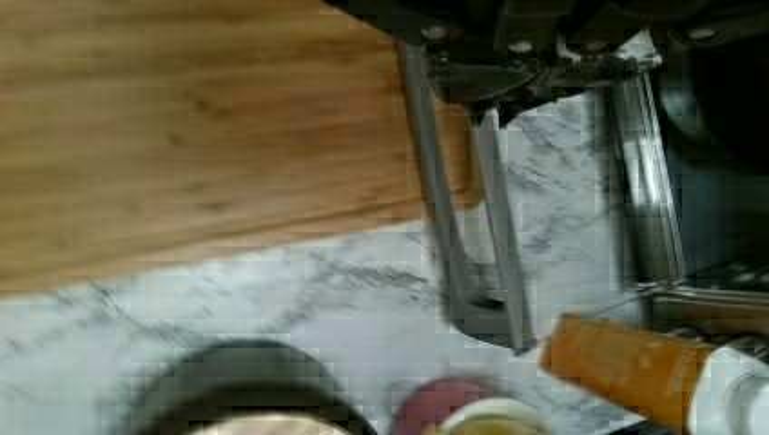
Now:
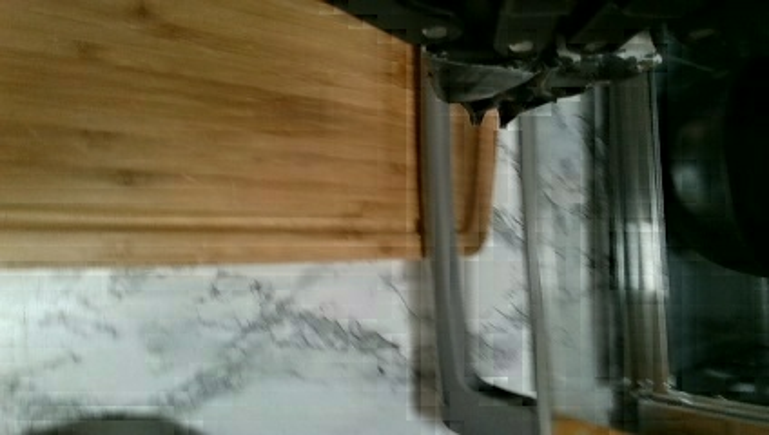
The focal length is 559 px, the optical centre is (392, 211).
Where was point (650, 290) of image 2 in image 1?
[654, 203]
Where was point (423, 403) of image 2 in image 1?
[452, 318]
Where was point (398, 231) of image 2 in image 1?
[406, 201]
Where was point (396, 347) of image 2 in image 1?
[424, 280]
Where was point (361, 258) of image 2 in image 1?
[378, 225]
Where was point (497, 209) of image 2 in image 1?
[506, 163]
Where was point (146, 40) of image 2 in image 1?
[207, 118]
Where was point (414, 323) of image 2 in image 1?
[437, 262]
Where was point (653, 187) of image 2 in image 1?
[647, 114]
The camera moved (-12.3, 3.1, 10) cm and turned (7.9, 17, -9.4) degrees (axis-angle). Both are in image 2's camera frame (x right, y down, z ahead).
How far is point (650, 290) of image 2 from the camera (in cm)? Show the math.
Match in image 1: (654, 203)
Lens distortion: small
Corrected for the turn = (654, 203) rotated by (-7.9, -17, 9.4) degrees = (466, 305)
Disparity in x = 466 - 650 = -184 px
Pixels from centre = 466 - 392 = 74 px
Depth = (focal length × move right - pixels from centre × move ahead) / disparity = (559 × (-12.3) - 74 × 10) / (-184) = (-6875.7 - 740) / (-184) = -7615.7 / (-184) = 41.4 cm
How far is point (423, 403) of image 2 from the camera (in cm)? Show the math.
Match in image 1: (452, 318)
Lens distortion: small
Corrected for the turn = (452, 318) rotated by (-7.9, -17, 9.4) degrees = (258, 398)
Disparity in x = 258 - 423 = -165 px
Pixels from centre = 258 - 392 = -134 px
Depth = (focal length × move right - pixels from centre × move ahead) / disparity = (559 × (-12.3) - (-134) × 10) / (-165) = (-6875.7 - (-1340)) / (-165) = -5535.7 / (-165) = 33.5 cm
